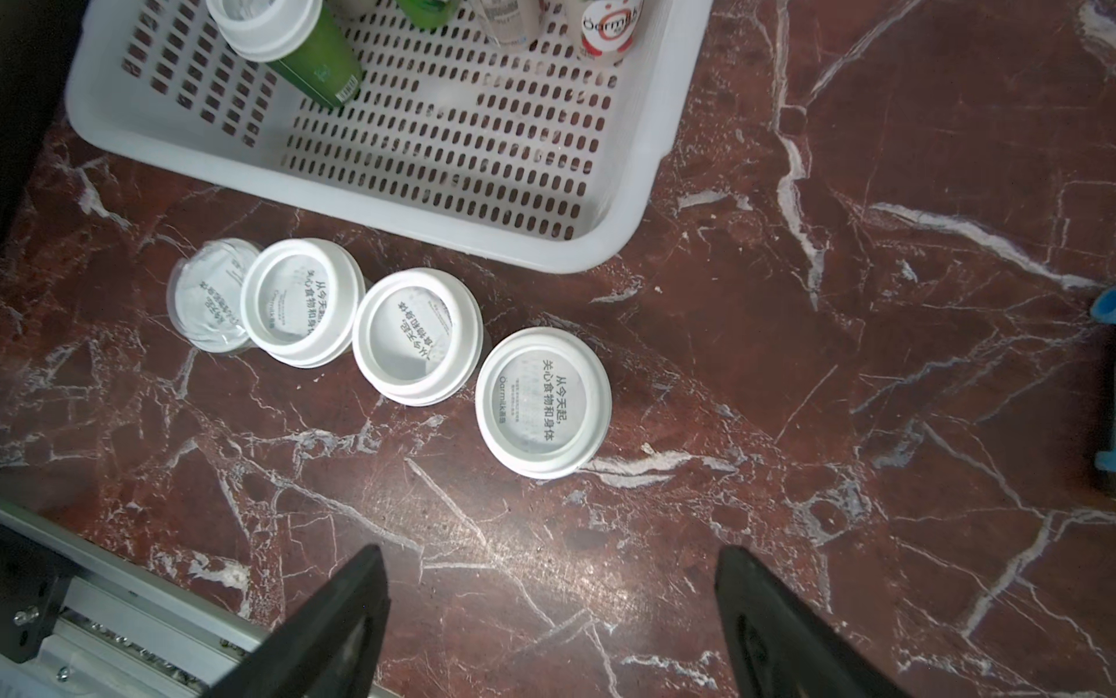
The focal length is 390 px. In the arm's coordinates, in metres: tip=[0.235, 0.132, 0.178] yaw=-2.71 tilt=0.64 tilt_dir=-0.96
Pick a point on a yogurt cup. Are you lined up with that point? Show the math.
Yogurt cup: at (544, 394)
Going straight down, the gripper lands at: (583, 467)
Offset right in the picture: about -0.018 m
Offset up in the picture: about 0.042 m
Picture right, in the arm's axes = (cos(yaw), sin(yaw)) = (cos(-2.71), sin(-2.71)) = (-0.908, -0.418)
Picture up, in the arm's axes = (-sin(yaw), cos(yaw)) = (0.418, -0.908)
Move = offset right * picture right + offset up * picture up = -0.018 * (-0.908, -0.418) + 0.042 * (0.418, -0.908) = (0.034, -0.031) m
New position = tip + move = (0.235, 0.132) + (0.034, -0.031) = (0.269, 0.101) m
Length of the move = sqrt(0.034^2 + (-0.031)^2) = 0.046 m
Lined up (within 0.02 m)? 0.046 >= 0.02, so no
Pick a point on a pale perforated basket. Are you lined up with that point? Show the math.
Pale perforated basket: at (497, 156)
Going straight down, the gripper lands at: (583, 467)
Offset right in the picture: about -0.063 m
Offset up in the picture: about 0.211 m
Picture right, in the arm's axes = (cos(yaw), sin(yaw)) = (cos(-2.71), sin(-2.71)) = (-0.908, -0.418)
Picture up, in the arm's axes = (-sin(yaw), cos(yaw)) = (0.418, -0.908)
Move = offset right * picture right + offset up * picture up = -0.063 * (-0.908, -0.418) + 0.211 * (0.418, -0.908) = (0.145, -0.165) m
New position = tip + move = (0.235, 0.132) + (0.145, -0.165) = (0.380, -0.033) m
Length of the move = sqrt(0.145^2 + (-0.165)^2) = 0.220 m
Lined up (within 0.02 m)? 0.220 >= 0.02, so no
